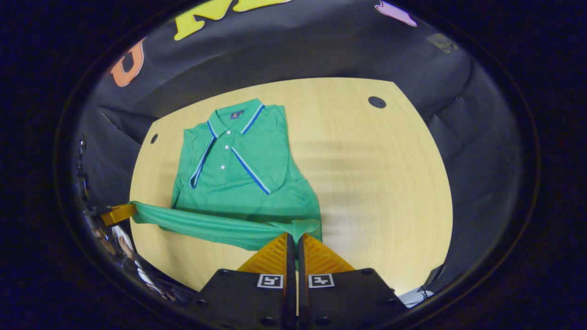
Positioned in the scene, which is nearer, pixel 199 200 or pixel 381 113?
pixel 199 200

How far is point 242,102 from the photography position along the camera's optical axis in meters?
0.415

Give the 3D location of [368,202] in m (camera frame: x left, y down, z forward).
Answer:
(-0.138, 0.076, 0.242)

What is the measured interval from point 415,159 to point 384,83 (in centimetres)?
34.5

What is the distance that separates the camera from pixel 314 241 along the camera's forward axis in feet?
0.386

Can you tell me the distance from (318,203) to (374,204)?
10.8 cm

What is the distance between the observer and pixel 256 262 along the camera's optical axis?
8.2 cm

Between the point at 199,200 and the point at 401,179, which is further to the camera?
the point at 199,200

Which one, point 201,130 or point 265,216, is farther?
point 201,130

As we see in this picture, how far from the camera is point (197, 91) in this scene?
1.341 feet

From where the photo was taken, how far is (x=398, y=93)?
35.5 centimetres

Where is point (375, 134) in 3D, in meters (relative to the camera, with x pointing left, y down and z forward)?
(-0.189, -0.083, 0.303)

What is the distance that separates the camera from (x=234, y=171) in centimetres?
30.5

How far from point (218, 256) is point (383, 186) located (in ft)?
1.219

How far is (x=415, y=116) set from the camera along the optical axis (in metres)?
0.309

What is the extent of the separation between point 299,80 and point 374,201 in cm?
45.6

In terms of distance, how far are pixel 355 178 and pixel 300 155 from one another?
12.3 centimetres

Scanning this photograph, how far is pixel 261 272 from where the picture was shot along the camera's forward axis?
6.9 cm

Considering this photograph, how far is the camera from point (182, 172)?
12.80 inches

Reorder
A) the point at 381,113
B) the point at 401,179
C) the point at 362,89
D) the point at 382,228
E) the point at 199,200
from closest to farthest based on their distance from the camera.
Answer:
the point at 382,228
the point at 401,179
the point at 199,200
the point at 381,113
the point at 362,89

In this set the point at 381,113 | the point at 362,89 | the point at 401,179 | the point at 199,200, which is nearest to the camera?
the point at 401,179

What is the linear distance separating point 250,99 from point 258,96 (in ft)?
0.097

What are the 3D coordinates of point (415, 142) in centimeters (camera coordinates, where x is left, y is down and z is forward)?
(-30.3, -6.7, 27.6)
